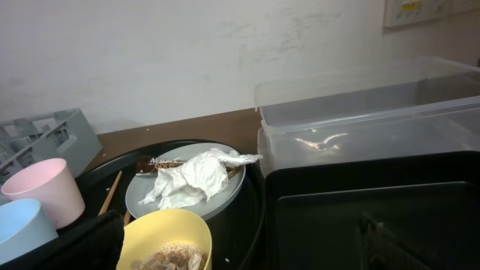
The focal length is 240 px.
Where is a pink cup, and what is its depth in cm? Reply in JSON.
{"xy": [55, 188], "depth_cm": 32.3}
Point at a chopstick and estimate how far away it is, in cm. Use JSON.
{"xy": [114, 187], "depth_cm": 41.6}
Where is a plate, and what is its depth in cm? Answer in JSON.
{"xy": [208, 208], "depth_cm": 33.3}
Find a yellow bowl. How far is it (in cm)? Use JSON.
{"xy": [172, 225], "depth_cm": 28.1}
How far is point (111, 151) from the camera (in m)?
0.548
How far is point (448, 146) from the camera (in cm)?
31.6
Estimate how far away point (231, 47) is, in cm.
55.8
